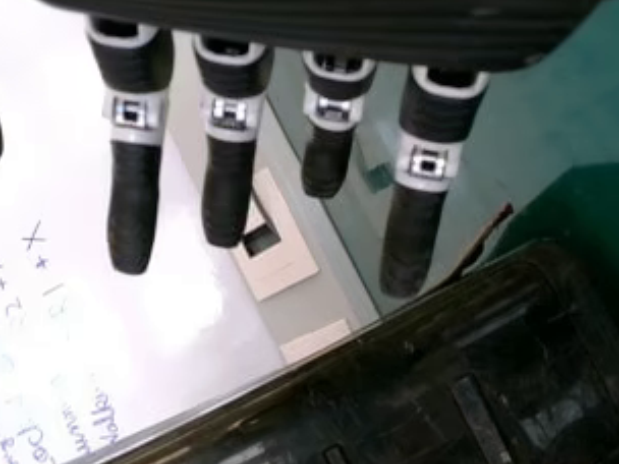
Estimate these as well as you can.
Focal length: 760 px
What's the depth of the surface at (31, 452) in this frame? (in centimeters) Round it. 66
For this image, determine the depth of the surface at (294, 397). (in centimeters) Round it. 22
Using depth, how far is the surface at (581, 224) from the surface at (127, 403)? (in centimeters) Round it. 53
